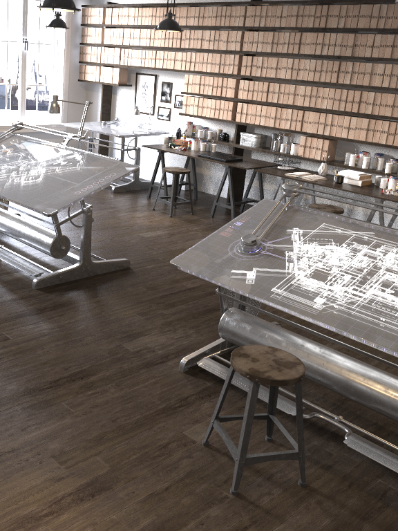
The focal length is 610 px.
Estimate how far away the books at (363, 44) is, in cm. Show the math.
Edges: (365, 34), (361, 56)
Actual size ~ 23.4 cm
Size in the image = sqrt((365 - 361)**2 + (56 - 34)**2) = 22 px
Distance = focal length * actual size / size in the image = 610 * 23.4 / 22 = 648.8 cm
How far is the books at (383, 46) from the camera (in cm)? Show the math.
Edges: (385, 34), (380, 57)
Actual size ~ 23.4 cm
Size in the image = sqrt((385 - 380)**2 + (57 - 34)**2) = 24 px
Distance = focal length * actual size / size in the image = 610 * 23.4 / 24 = 594.8 cm
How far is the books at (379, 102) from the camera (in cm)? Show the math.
Edges: (381, 93), (377, 115)
Actual size ~ 21.9 cm
Size in the image = sqrt((381 - 377)**2 + (115 - 93)**2) = 22 px
Distance = focal length * actual size / size in the image = 610 * 21.9 / 22 = 607.2 cm
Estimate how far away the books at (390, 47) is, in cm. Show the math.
Edges: (391, 34), (386, 58)
Actual size ~ 23.4 cm
Size in the image = sqrt((391 - 386)**2 + (58 - 34)**2) = 25 px
Distance = focal length * actual size / size in the image = 610 * 23.4 / 25 = 571.0 cm
